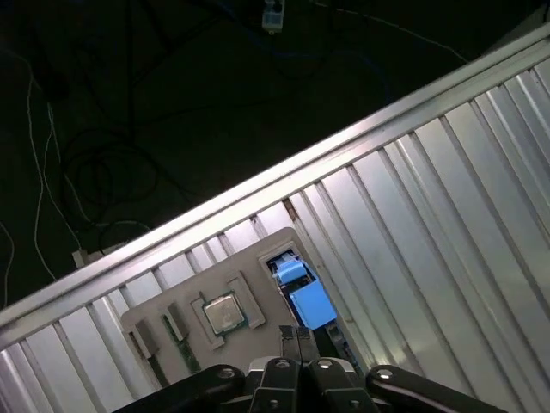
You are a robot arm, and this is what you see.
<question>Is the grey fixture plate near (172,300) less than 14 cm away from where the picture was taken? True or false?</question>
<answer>False</answer>
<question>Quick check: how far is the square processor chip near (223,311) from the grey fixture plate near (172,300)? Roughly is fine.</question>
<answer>About 6 cm</answer>
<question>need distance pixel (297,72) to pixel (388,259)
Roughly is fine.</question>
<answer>About 100 cm</answer>
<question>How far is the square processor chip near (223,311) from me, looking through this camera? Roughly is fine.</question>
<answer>About 34 cm</answer>
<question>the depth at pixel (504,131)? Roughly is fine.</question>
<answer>About 38 cm</answer>
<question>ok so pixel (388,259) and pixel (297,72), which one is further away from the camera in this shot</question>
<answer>Pixel (297,72)</answer>
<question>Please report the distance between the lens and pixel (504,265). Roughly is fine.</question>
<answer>About 37 cm</answer>
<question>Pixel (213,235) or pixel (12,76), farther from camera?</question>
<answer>Pixel (12,76)</answer>
